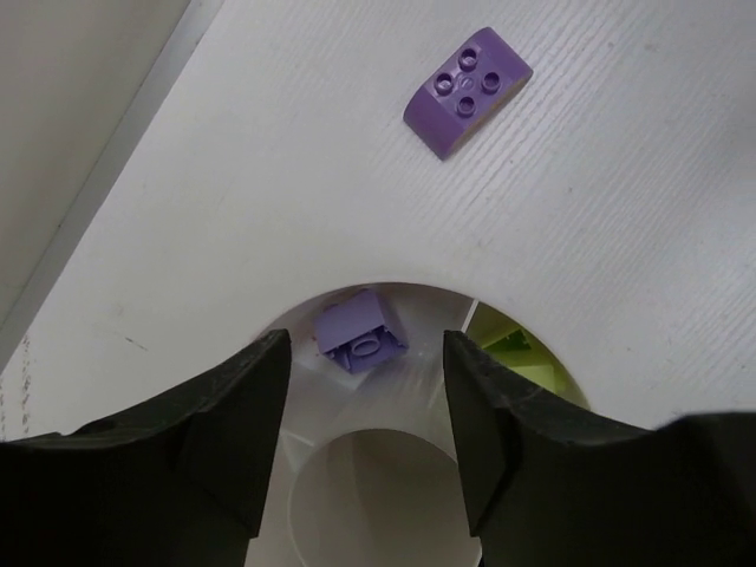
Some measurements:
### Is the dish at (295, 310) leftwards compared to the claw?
Yes.

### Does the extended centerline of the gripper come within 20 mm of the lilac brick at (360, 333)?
No.

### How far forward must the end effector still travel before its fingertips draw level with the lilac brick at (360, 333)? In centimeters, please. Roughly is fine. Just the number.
3

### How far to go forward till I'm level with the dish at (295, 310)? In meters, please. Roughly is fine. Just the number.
0.07

